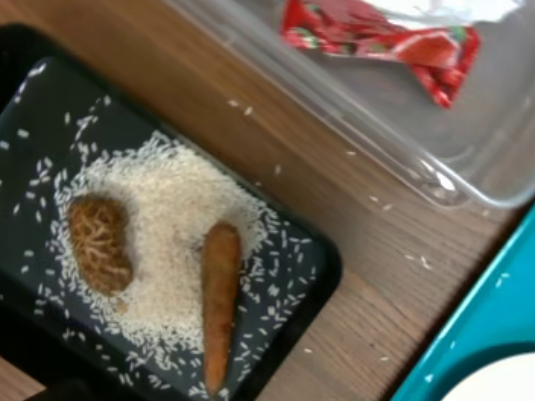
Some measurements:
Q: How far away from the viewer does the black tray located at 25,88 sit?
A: 13.3 inches
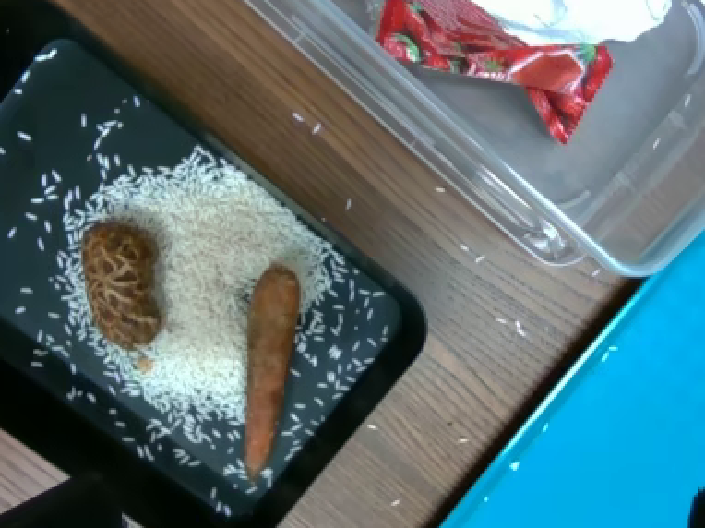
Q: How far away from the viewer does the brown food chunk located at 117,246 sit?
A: 12.1 inches
